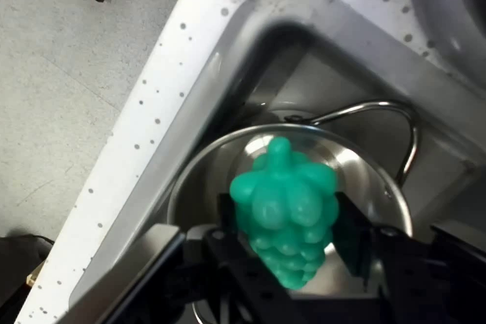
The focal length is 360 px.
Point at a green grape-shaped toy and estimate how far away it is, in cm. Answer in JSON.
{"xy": [283, 193], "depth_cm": 14.3}
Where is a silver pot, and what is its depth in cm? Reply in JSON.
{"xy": [224, 159], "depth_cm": 19.1}
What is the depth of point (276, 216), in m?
0.139
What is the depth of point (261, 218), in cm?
14.1
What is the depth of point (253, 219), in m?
0.147
